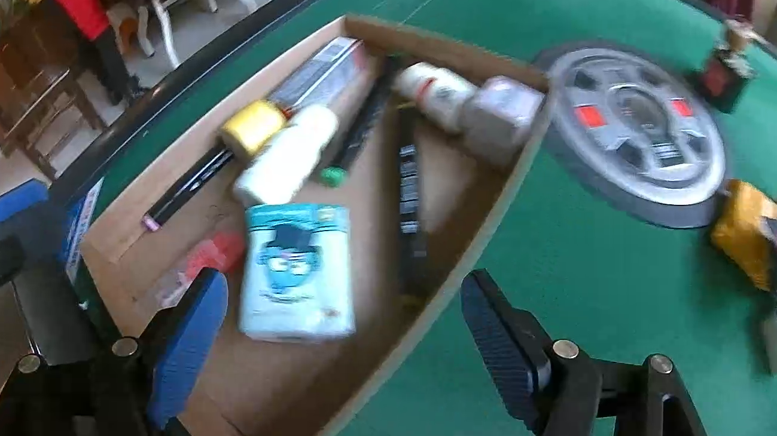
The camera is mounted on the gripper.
Input: If someone pokes the left side of the yellow tape roll from the camera's perspective, does it slide farther or closer with respect to the round grey console?
Output: closer
Input: If the image is turned a quarter turn clockwise, does the round grey console end up lower or higher than the white bottle at pixel <289, 156>?
Output: lower
Input: If the photo were flipped vertically, which side would the yellow tape roll be on, right or left?
Output: left
Input: Which side of the frame, right or left, is free of the black marker at pixel <196, 183>?
Output: right
